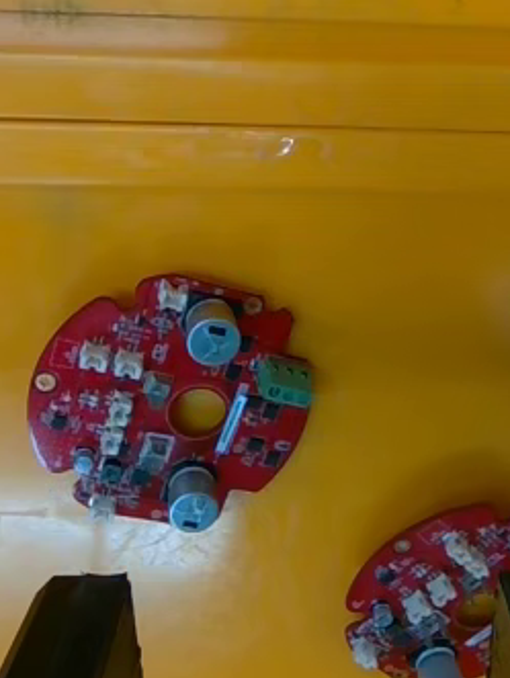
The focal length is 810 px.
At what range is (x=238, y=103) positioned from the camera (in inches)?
7.01

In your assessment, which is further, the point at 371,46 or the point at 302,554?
the point at 302,554

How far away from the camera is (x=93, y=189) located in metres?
0.250

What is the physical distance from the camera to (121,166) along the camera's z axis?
185 millimetres

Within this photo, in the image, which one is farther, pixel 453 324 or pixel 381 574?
pixel 381 574

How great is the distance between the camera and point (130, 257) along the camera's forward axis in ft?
0.854

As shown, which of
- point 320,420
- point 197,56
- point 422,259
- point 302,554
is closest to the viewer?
point 197,56

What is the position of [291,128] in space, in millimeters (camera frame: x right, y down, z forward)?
(8, -48, 180)

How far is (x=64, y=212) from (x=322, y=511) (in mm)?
141

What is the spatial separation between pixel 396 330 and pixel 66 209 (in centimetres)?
11.4

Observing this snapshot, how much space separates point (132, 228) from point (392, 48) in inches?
3.99

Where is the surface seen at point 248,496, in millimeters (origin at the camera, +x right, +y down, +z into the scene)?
(-2, 55, 301)

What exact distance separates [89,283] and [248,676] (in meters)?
0.174

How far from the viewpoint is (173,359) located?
26.5 cm

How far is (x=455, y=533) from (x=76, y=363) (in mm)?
142

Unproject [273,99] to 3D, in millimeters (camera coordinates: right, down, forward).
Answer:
(4, -54, 177)

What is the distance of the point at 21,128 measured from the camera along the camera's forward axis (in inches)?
7.16

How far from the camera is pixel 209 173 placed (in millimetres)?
185

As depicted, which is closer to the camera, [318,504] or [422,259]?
[422,259]

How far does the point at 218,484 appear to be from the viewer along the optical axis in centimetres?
29.1

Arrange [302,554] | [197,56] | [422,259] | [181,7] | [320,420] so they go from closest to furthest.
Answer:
[197,56] → [181,7] → [422,259] → [320,420] → [302,554]

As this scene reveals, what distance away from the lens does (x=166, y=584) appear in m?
0.318

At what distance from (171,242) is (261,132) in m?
0.084
